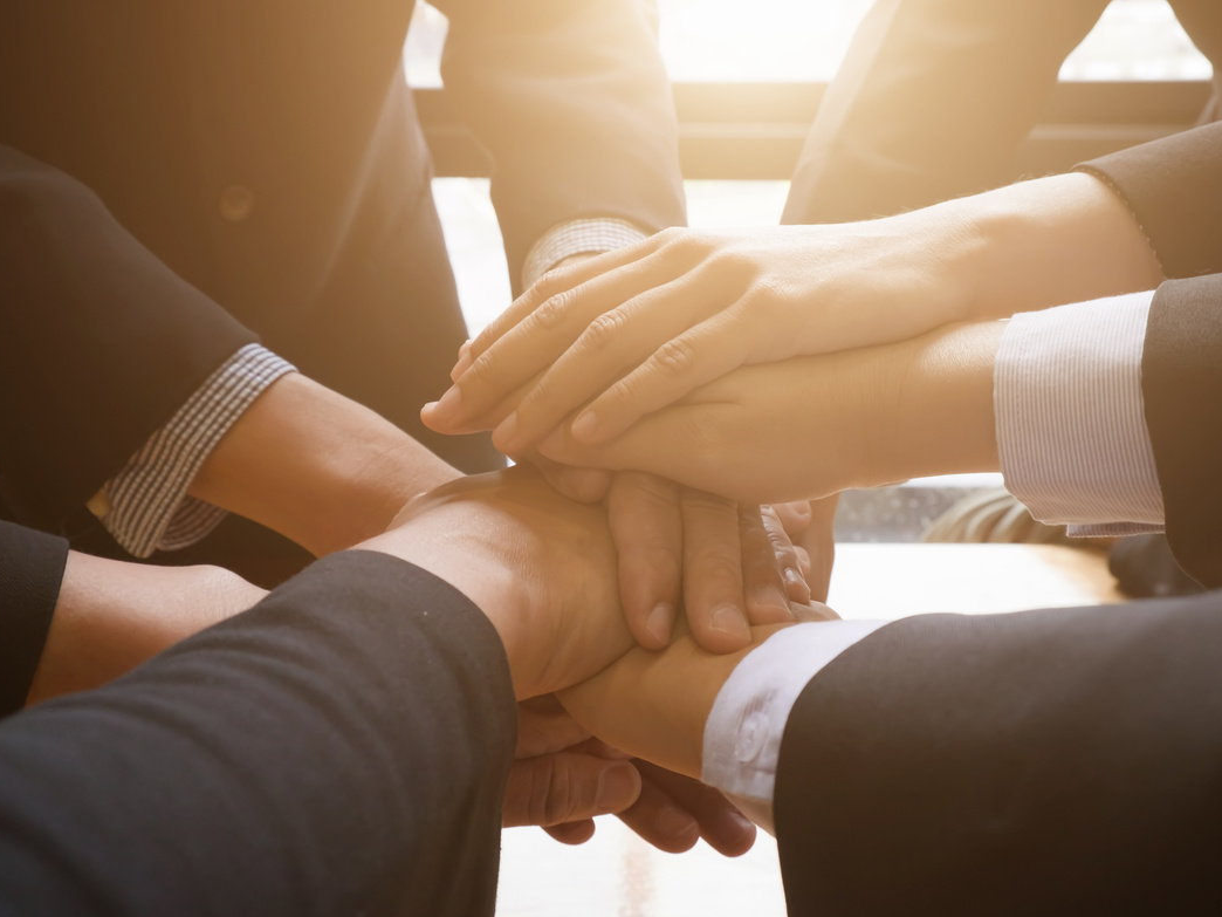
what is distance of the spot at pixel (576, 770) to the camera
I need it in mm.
About 415mm.
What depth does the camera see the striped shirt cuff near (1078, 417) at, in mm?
About 357mm.
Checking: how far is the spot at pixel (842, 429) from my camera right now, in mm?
About 396mm.
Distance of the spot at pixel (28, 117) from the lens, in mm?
About 522mm.
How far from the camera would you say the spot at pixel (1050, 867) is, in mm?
About 229mm.
